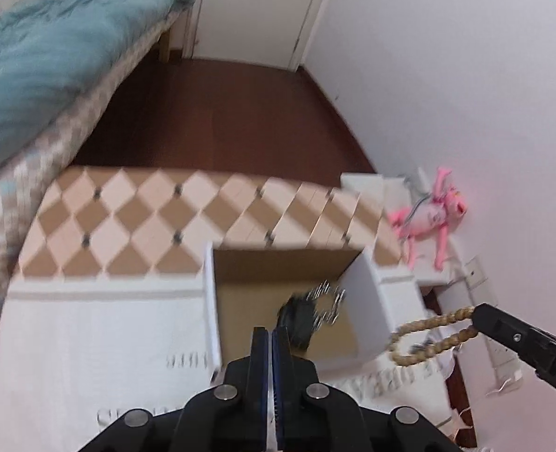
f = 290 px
> From the camera, how far is the white cloth at [92, 330]?
A) 15.4cm
B) 9.8cm
C) 24.1cm
D) 37.8cm
C)
> Which is closer to where the photo was taken from, the spot at [214, 178] or the open cardboard box at [367, 297]?
A) the spot at [214, 178]
B) the open cardboard box at [367, 297]
B)
> Tell me the distance from the viewpoint to the spot at [58, 312].
A) 11.0cm
B) 23.7cm
C) 34.9cm
D) 16.1cm
B)
> From the spot at [217, 32], how far is the open cardboard box at [367, 297]?
A) 144.2cm
B) 224.8cm
B)
> Say the depth of the spot at [133, 209].
A) 35.3cm
B) 56.6cm
C) 90.8cm
A)
> Estimate depth: the spot at [217, 32].
A) 180.4cm
B) 112.8cm
A)
> Find the distance between the spot at [365, 297] and the camera.
A) 45.4cm
B) 31.1cm
C) 21.3cm
B)
